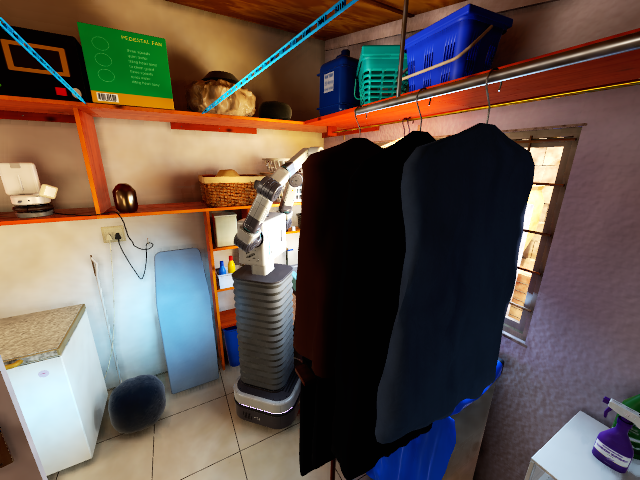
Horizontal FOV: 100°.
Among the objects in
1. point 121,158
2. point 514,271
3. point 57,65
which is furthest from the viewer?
point 121,158

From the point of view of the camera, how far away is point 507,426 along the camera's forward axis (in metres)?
1.371

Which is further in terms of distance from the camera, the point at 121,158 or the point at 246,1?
the point at 121,158

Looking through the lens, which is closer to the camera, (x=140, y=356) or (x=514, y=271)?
(x=514, y=271)

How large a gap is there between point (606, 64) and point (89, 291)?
2.938m

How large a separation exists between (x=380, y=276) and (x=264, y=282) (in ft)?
3.617

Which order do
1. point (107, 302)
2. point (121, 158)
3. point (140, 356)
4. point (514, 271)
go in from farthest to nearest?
1. point (140, 356)
2. point (107, 302)
3. point (121, 158)
4. point (514, 271)

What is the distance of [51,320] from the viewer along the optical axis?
5.594 ft

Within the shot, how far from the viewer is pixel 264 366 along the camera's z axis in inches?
73.90

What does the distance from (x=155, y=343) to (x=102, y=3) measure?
2.452m

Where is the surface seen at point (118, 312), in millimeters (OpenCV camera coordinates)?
(-1597, 575, 2132)

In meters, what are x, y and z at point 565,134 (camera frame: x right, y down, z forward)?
(0.957, -0.411, 1.049)

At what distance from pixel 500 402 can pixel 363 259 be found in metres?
1.350

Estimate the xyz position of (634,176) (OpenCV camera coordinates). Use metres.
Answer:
(1.045, -0.211, 0.894)

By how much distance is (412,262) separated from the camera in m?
0.515

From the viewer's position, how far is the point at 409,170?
0.471 meters

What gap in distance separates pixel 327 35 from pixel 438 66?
5.144ft

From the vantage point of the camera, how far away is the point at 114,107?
147.3 centimetres

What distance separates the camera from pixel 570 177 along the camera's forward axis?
1036 mm

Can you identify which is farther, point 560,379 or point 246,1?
point 246,1

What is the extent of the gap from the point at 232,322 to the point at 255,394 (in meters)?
0.672

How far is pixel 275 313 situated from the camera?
174.0 cm

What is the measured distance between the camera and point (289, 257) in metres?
2.747
